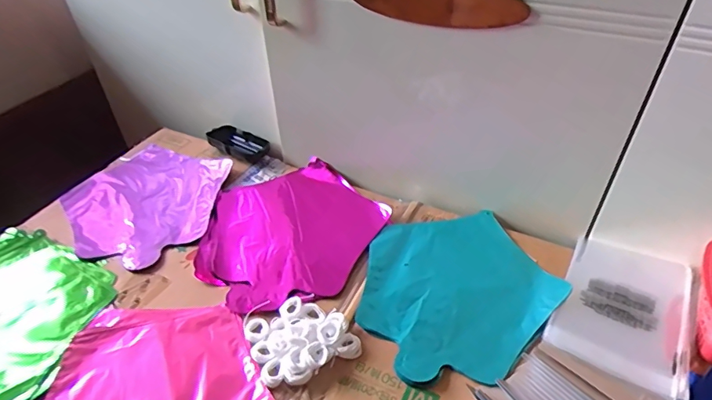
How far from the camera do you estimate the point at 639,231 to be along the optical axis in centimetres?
60.9

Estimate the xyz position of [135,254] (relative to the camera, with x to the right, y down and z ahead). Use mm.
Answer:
(-284, 70, 612)

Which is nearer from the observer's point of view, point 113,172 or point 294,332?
point 294,332

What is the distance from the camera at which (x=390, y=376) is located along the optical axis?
0.478m

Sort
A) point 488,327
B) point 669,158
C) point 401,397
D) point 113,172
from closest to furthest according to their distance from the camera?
1. point 401,397
2. point 488,327
3. point 669,158
4. point 113,172

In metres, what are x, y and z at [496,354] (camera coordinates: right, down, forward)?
(0.147, 0.161, 0.495)

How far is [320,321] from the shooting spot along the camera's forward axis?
524 millimetres

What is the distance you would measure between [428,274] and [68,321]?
41.6cm

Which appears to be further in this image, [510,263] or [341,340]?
[510,263]

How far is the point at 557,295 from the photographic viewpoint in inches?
21.41

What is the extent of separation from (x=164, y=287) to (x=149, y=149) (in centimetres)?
30.2

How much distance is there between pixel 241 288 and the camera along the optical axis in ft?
1.859

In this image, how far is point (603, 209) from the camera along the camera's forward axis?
0.611m

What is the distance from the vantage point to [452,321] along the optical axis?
0.529 m

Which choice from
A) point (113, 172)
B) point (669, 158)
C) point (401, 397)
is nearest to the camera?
point (401, 397)

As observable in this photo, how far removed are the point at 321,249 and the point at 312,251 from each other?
1.1 cm

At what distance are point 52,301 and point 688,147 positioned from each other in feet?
2.586

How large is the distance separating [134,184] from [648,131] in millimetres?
696

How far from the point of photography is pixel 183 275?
58.4cm

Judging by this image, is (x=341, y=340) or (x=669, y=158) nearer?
(x=341, y=340)

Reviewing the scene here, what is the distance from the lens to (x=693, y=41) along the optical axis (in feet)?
1.471

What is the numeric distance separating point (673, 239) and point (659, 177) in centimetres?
8.2

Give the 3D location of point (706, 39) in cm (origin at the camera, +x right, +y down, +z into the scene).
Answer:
(32.8, -15.0, 44.6)
